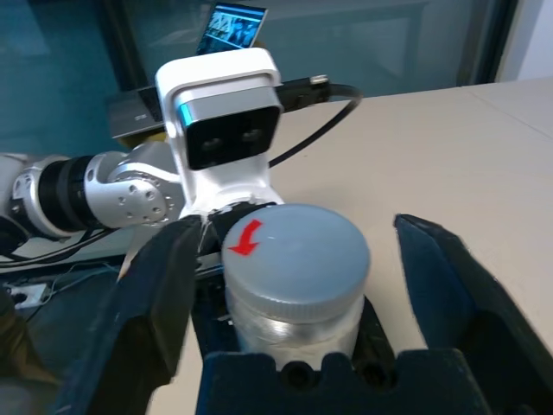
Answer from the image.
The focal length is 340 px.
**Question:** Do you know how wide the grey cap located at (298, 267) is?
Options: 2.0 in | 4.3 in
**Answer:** 2.0 in

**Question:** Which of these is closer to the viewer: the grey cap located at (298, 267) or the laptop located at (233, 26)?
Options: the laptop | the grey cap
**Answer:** the grey cap

